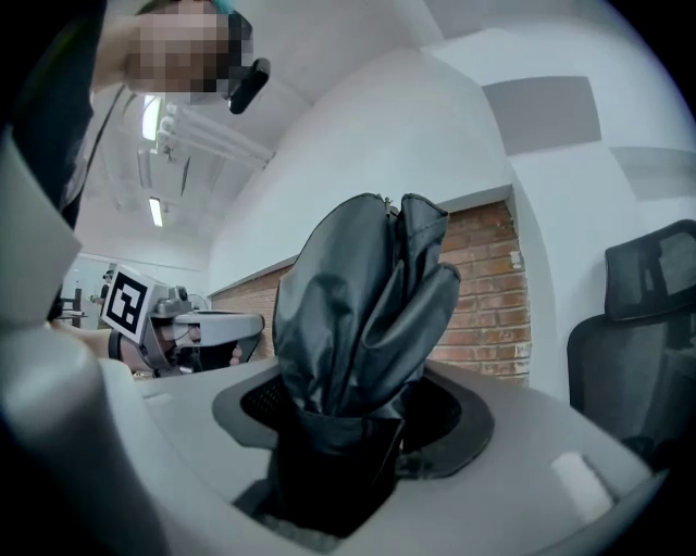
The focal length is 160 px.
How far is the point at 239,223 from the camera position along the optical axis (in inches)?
74.23

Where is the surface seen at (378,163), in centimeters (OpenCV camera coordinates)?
(12.4, -48.1, 62.2)

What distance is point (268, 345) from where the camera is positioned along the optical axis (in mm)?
1274

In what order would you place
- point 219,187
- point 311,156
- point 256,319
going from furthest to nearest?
point 219,187 > point 311,156 > point 256,319

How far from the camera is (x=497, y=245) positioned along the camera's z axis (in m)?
0.448

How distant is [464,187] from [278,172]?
1515mm

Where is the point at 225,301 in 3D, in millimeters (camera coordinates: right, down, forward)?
(-2132, 461, 2381)

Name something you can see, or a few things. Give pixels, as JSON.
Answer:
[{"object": "umbrella", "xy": [364, 308]}]

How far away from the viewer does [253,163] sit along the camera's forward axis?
5.113ft

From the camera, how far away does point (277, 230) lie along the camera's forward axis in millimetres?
1111

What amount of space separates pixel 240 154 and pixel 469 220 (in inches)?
86.33

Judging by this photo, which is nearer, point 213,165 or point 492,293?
point 492,293

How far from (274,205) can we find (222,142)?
1045mm

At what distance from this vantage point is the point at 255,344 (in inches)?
47.74

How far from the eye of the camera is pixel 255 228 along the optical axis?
1.448 m

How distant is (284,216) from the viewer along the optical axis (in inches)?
42.47

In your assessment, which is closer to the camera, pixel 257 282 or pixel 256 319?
pixel 256 319

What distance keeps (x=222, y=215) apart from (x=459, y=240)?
412.4 cm
